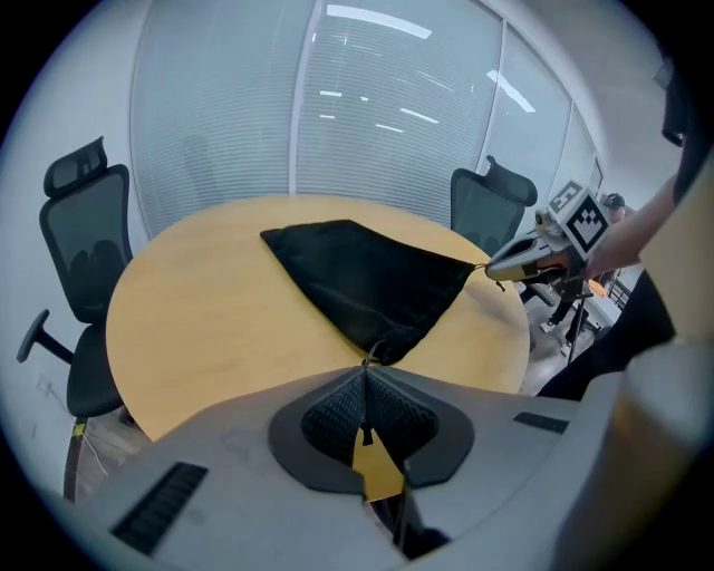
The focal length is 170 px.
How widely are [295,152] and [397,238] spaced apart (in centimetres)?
71.7

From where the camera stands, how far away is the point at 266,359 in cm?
12.7

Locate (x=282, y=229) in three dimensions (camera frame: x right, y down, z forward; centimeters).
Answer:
(-16.4, -12.0, 33.5)

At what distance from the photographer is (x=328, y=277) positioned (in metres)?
0.220

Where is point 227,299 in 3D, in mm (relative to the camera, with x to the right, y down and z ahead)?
(-157, 17, 170)

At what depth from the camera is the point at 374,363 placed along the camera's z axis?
5.56 inches

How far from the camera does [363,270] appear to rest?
24.5 cm

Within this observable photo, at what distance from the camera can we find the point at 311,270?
227 millimetres

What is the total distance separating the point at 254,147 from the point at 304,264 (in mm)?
860

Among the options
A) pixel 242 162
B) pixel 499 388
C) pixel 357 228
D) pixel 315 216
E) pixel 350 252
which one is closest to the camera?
pixel 499 388

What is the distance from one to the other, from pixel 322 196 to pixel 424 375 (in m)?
0.867

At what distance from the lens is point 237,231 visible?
32.6 cm

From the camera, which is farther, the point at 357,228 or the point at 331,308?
the point at 357,228

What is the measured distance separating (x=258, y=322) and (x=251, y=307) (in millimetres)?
27

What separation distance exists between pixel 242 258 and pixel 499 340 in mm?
398

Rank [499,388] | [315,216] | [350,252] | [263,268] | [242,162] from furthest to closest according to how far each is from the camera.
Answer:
[242,162] > [315,216] > [350,252] > [263,268] > [499,388]

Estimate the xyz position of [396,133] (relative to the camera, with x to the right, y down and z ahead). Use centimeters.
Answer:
(19.2, -77.6, 67.8)

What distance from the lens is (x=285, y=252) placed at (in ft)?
0.839

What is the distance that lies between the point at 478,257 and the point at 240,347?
560 millimetres

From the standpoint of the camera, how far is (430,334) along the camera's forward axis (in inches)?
6.93

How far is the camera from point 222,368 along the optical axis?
11.1cm

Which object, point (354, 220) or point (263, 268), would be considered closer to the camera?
point (263, 268)
